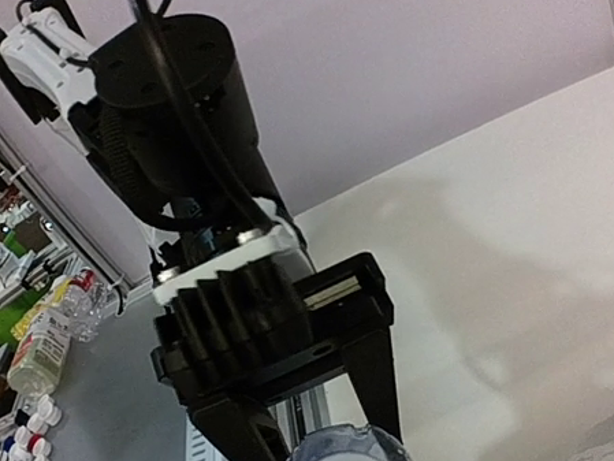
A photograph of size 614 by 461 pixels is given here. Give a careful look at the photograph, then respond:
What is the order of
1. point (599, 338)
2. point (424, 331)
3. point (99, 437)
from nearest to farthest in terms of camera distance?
point (599, 338) → point (424, 331) → point (99, 437)

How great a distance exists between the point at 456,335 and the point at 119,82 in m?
0.366

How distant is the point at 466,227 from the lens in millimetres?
522

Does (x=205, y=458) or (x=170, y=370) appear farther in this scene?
(x=205, y=458)

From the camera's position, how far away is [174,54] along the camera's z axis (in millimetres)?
165

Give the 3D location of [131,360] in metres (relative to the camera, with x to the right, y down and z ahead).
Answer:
(-0.263, 0.189, 0.644)

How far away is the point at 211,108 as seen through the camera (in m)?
0.165

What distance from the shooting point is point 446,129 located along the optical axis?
740 mm

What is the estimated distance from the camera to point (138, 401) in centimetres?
56.7

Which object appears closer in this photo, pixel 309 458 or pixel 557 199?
pixel 309 458

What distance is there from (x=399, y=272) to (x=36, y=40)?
0.434 meters

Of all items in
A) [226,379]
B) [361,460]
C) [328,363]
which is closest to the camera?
[361,460]

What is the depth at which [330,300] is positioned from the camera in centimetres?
18.2

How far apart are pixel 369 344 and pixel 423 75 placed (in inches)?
24.04

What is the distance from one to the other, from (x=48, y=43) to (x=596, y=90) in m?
0.709

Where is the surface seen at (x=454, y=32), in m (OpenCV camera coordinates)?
(0.223, -0.309, 0.653)

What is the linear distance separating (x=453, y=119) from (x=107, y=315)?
68.7 cm

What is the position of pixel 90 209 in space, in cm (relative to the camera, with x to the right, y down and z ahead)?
(-36.3, -3.9, 72.9)

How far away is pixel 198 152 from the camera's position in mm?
174

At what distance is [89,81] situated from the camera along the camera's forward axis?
0.899 ft

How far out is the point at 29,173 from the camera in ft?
2.190

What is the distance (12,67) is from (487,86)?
2.197ft

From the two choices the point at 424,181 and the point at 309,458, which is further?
the point at 424,181
